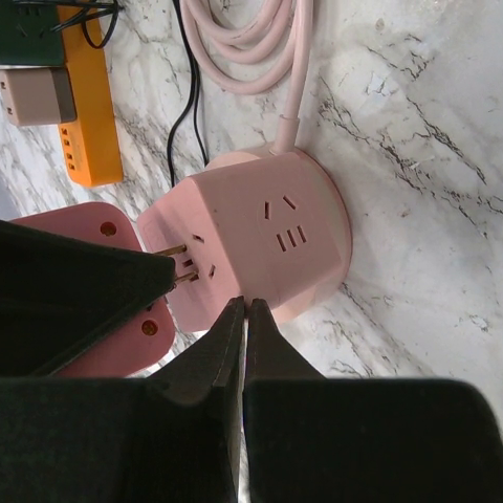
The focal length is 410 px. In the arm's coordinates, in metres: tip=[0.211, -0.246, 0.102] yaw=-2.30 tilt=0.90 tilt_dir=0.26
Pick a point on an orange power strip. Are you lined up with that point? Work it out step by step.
Orange power strip: at (89, 138)
Going straight down, the gripper lands at: (295, 286)
Gap right in the picture ≈ -0.264 m
Gap up in the picture ≈ 0.025 m
Picture right, in the arm's axes = (cos(yaw), sin(yaw)) = (cos(-2.30), sin(-2.30)) = (-0.666, -0.746)
Picture up, in the arm's axes = (-sin(yaw), cos(yaw)) = (0.746, -0.666)
Move = gap right * picture right + gap up * picture up = -0.264 * (-0.666, -0.746) + 0.025 * (0.746, -0.666) = (0.194, 0.180) m
Goal = tip + move = (0.211, -0.246) + (0.194, 0.180) = (0.405, -0.066) m
Distance to move = sqrt(0.194^2 + 0.180^2) = 0.265 m
Lined up (within 0.02 m)? 0.265 >= 0.02, so no
